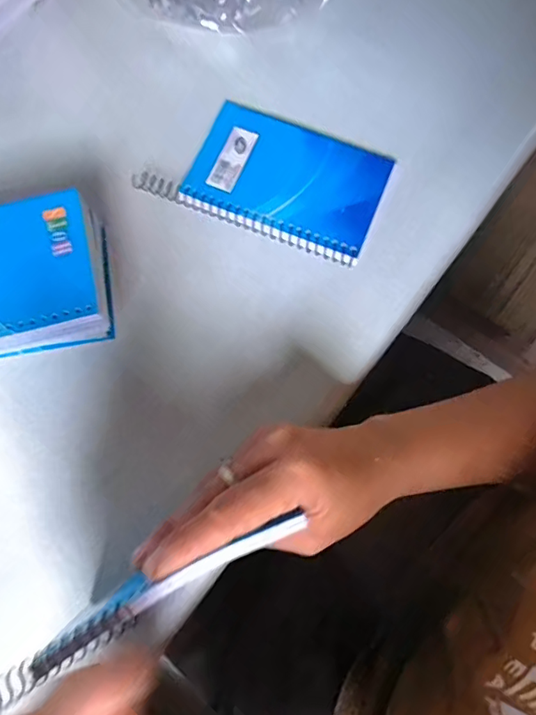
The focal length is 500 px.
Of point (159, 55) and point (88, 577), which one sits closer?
point (88, 577)

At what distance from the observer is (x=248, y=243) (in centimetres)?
34.0

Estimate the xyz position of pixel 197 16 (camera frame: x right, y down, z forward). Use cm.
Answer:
(-5.2, -25.3, 37.3)

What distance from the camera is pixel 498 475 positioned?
288 mm

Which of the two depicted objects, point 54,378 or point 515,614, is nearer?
point 515,614

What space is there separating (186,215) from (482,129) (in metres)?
0.617

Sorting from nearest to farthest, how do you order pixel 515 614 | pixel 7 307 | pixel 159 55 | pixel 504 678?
1. pixel 504 678
2. pixel 515 614
3. pixel 7 307
4. pixel 159 55

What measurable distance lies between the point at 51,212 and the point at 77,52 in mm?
170

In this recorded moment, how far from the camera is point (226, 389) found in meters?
0.320

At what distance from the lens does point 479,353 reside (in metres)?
1.149

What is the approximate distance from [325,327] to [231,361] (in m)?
0.065

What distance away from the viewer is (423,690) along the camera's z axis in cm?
26.9

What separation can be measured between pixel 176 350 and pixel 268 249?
0.298 ft

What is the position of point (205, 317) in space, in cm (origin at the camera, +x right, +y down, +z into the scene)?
(-4.1, -2.6, 33.0)

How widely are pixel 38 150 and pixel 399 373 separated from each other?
0.376 metres

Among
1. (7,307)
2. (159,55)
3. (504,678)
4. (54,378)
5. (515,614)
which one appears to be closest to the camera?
(504,678)

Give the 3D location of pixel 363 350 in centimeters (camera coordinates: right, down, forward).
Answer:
(6.2, -0.5, 32.5)

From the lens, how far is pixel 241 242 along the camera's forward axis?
0.340 m

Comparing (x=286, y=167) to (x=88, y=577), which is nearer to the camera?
(x=88, y=577)

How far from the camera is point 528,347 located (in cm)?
102.3

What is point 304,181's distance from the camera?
1.131 feet

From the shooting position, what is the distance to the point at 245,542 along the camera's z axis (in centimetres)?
22.1

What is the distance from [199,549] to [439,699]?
151mm
